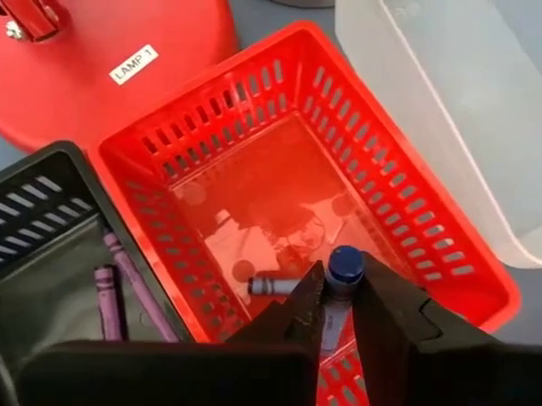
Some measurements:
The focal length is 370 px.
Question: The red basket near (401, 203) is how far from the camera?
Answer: 169 millimeters

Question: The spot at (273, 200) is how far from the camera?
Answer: 201 millimeters

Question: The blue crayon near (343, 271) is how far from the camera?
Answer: 88 millimeters

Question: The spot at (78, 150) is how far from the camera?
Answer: 154 millimeters

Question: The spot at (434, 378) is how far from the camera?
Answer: 47 millimeters

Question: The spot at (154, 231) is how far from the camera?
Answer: 150 millimeters

